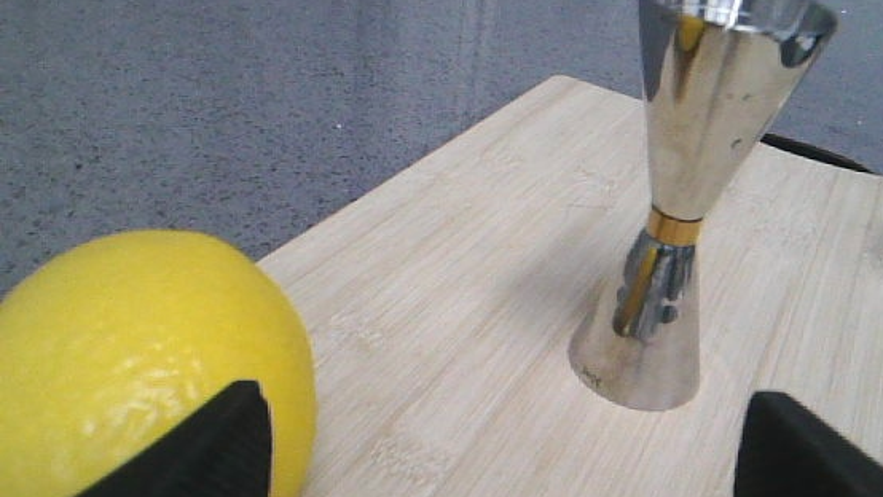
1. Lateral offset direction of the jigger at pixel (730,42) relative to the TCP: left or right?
Right
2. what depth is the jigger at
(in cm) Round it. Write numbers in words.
Seventeen centimetres
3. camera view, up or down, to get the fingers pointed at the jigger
Up
